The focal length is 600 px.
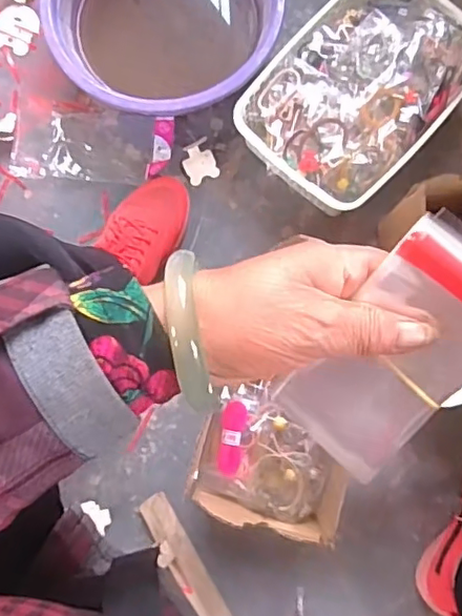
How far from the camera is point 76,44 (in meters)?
0.74

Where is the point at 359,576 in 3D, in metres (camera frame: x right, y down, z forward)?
(0.151, 0.312, 0.744)

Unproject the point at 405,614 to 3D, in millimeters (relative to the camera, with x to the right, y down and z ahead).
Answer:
(203, 352, 738)

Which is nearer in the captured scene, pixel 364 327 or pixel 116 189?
pixel 364 327

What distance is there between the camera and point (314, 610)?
0.74 m

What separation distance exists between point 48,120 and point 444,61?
1.654ft

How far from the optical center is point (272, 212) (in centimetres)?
78.8

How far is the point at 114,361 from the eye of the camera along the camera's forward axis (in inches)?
10.08

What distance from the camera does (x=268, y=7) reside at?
718 mm

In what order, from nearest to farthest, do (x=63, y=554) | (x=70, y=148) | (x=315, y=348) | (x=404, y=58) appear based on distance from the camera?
1. (x=315, y=348)
2. (x=63, y=554)
3. (x=404, y=58)
4. (x=70, y=148)

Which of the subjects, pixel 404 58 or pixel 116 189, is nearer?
pixel 404 58

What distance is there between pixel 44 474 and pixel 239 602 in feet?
1.77

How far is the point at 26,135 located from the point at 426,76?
51.4 centimetres

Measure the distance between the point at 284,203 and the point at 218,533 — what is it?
41.0 cm

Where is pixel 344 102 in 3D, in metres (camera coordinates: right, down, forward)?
(0.135, -0.243, 0.696)

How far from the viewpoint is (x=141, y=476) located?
754 millimetres

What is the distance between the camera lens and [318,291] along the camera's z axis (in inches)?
10.31

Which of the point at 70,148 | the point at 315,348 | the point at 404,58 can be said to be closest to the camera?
the point at 315,348

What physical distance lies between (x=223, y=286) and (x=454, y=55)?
1.917 ft

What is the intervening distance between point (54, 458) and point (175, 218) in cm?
51.2

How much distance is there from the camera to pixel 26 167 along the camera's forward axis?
2.582 ft

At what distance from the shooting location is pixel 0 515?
278 mm

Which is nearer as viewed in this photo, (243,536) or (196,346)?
(196,346)
